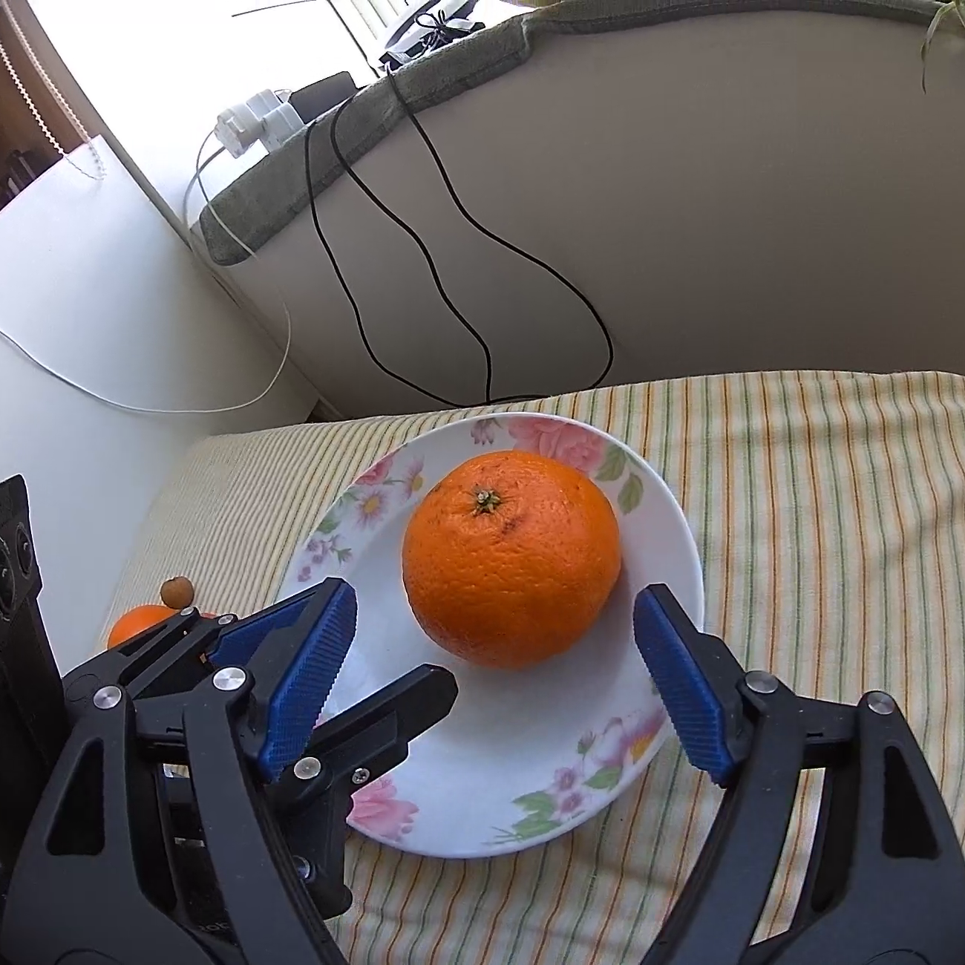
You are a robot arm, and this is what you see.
What horizontal direction, left or right, takes the white floral plate at (535, 748) to the brown nut in this picture?
Options: left | right
left

Ignoring horizontal offset, is the white floral plate at (535, 748) down or up from the large orange at (511, 551) in the frame?
Options: down | up
down

The large orange at (511, 551): which way does the brown nut have to move to get there, right or left?
Options: right | left
right

If the gripper picked up the brown nut, would it bring it closer to the camera or farther from the camera to place it at the large orange at (511, 551)?
Options: farther | closer
closer

Looking at this image, is the large orange at (511, 551) narrow enough for a gripper whose fingers open to 100 mm?
Options: No | Yes
Yes

In camera depth, does carrying the brown nut to the white floral plate at (535, 748) take it farther from the lens or closer to the lens?
Options: farther | closer
closer

